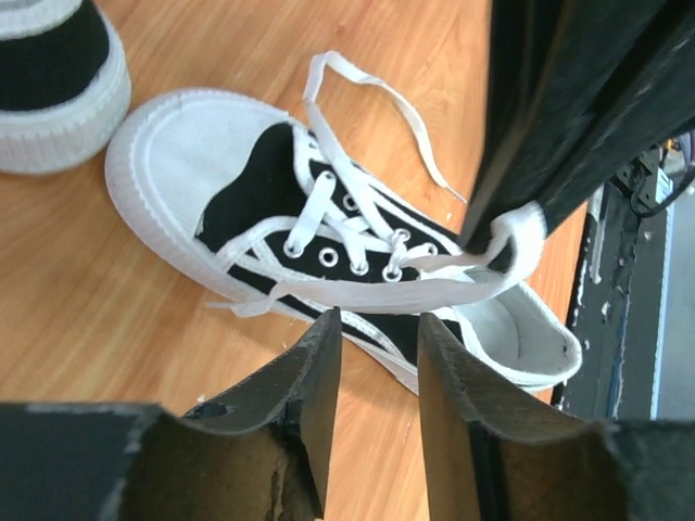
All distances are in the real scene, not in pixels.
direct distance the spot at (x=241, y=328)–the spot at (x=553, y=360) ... 6 in
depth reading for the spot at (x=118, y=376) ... 8 in
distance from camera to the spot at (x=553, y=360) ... 9 in
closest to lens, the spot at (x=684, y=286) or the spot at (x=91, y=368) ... The spot at (x=91, y=368)
